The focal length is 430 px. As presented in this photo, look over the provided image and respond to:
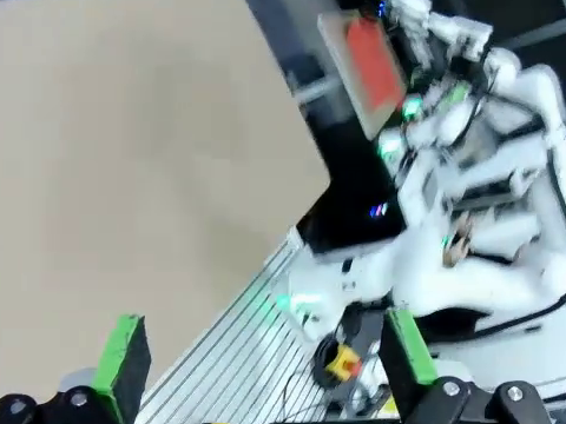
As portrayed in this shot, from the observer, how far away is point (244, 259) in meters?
0.790

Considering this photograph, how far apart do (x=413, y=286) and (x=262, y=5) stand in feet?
9.636

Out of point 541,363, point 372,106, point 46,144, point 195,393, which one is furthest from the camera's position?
point 541,363

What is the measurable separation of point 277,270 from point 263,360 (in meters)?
0.247

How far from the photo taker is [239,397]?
2.888 ft

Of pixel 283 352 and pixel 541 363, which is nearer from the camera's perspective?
pixel 283 352

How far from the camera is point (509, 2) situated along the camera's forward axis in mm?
3278

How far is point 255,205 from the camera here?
85.9 cm

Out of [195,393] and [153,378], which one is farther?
[195,393]

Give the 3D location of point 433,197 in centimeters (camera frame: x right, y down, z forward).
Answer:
(90.9, -8.6, 248.2)

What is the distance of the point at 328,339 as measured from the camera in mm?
1175

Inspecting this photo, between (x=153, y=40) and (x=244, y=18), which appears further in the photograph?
(x=244, y=18)

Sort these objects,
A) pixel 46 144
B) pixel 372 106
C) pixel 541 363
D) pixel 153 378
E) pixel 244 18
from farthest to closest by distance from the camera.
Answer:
1. pixel 541 363
2. pixel 372 106
3. pixel 244 18
4. pixel 153 378
5. pixel 46 144

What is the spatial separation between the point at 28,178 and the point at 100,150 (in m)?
0.129

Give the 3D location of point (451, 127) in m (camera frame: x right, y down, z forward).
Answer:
(0.765, -0.379, 1.820)

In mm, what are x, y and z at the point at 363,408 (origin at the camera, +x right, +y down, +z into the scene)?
(238, 569, 1141)

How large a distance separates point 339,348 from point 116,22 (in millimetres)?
980

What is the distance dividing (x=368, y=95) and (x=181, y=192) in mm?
1507

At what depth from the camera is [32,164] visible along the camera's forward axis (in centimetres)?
47.9

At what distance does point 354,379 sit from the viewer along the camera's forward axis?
1.183m

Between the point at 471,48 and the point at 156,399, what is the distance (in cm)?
93.5

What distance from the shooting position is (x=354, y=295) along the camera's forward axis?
1.031m

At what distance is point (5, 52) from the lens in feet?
1.522
